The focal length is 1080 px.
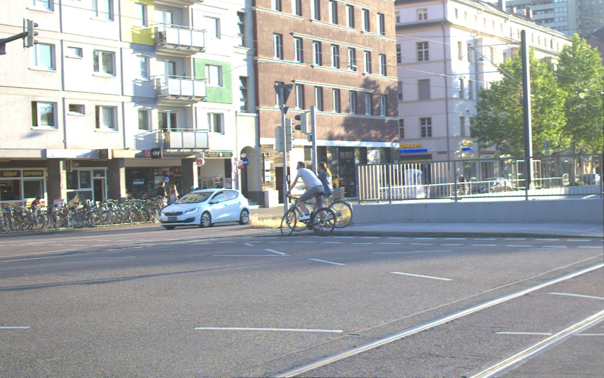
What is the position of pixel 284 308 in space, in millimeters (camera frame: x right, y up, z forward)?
(-169, -1382, 12165)

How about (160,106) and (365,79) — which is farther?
(365,79)

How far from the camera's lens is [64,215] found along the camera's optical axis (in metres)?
44.4

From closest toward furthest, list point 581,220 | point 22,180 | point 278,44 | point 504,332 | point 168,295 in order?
point 504,332, point 168,295, point 581,220, point 22,180, point 278,44

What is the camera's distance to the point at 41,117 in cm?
5043

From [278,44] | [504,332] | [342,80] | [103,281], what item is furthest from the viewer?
[342,80]

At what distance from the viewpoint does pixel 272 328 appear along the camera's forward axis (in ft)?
35.0

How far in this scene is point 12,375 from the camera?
27.4ft

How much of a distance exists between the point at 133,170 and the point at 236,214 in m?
16.7

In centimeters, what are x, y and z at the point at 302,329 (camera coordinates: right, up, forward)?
(2, -142, 1069)

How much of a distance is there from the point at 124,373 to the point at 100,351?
4.00ft

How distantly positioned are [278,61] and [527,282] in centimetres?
5476

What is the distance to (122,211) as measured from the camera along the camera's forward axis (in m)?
47.6

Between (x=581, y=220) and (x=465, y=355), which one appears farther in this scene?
(x=581, y=220)

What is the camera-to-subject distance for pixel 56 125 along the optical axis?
51411 millimetres

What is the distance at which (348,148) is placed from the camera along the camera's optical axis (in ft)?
262

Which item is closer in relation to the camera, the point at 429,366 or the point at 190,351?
the point at 429,366

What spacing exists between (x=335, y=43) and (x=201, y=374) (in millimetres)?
67681

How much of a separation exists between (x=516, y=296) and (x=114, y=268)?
7.37 m

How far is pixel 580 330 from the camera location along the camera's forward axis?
1021cm

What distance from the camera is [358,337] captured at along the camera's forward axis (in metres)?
10.2

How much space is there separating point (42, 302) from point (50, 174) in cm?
4233

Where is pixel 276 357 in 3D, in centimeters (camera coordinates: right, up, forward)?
(-20, -144, 909)
